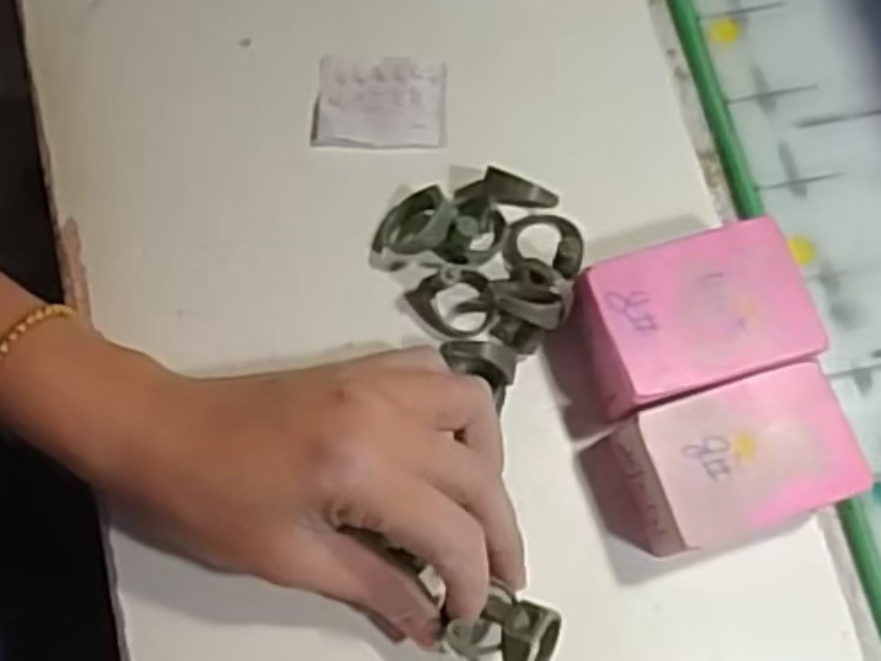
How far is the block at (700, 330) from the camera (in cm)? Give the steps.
Edges: (577, 352), (805, 281)
True span ≈ 8.5 cm
Span in pixels = √((805 − 577)² + (352 − 281)²) = 239 px
Focal length ≈ 1000 px
Distance = focal length × true span ÷ span in pixels = 1000 × 8.5 ÷ 239 = 35.6 cm
